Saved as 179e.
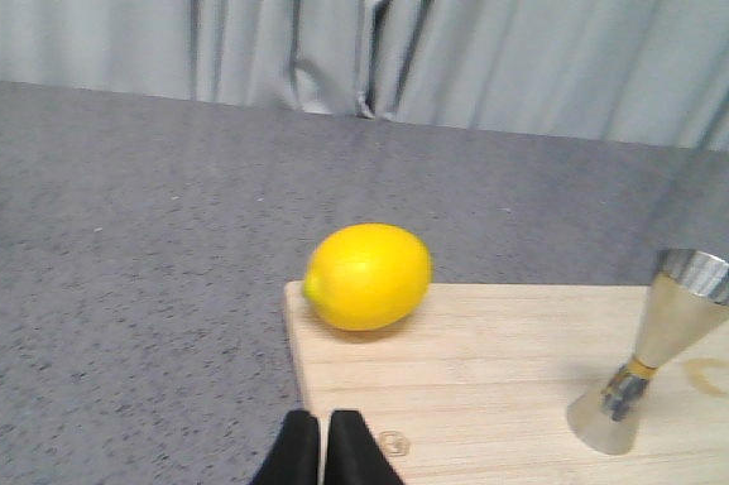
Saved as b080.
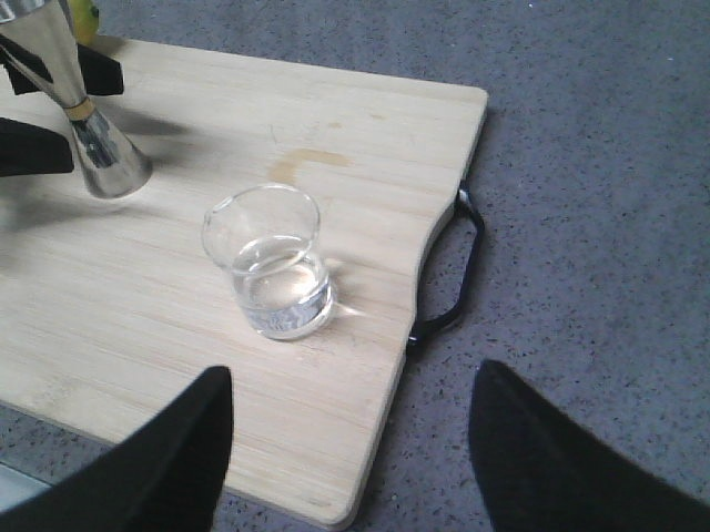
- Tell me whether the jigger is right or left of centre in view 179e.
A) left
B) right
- B
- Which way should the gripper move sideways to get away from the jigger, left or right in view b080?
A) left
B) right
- B
